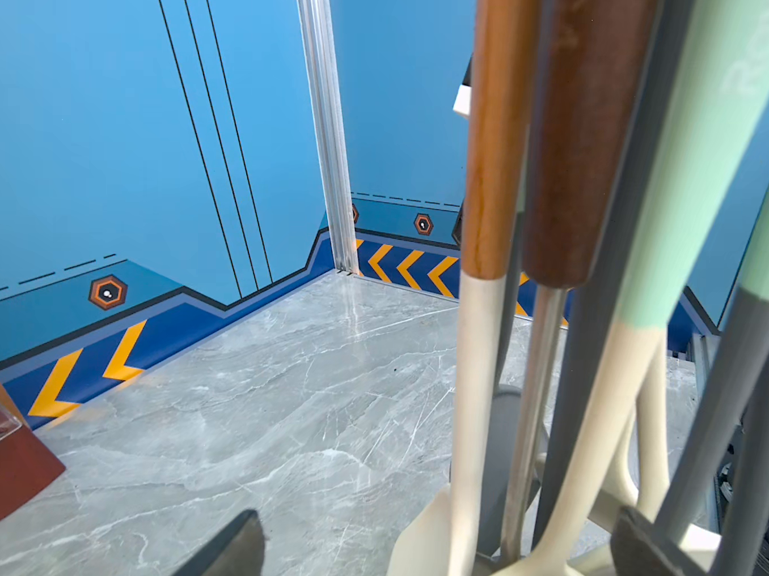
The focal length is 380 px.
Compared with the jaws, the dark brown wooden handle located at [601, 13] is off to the right.
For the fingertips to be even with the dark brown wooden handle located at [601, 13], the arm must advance 1.8 cm.
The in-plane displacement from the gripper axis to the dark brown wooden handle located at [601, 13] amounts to 2.7 cm right and 10.2 cm up.
